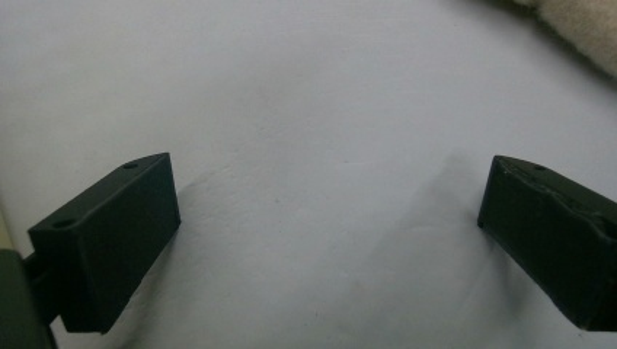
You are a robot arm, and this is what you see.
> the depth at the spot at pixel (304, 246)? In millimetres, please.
93
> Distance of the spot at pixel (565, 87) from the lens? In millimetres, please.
122
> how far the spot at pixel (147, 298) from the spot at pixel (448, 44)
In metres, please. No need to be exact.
0.14
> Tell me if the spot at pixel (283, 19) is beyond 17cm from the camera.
no
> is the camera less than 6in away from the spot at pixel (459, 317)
yes
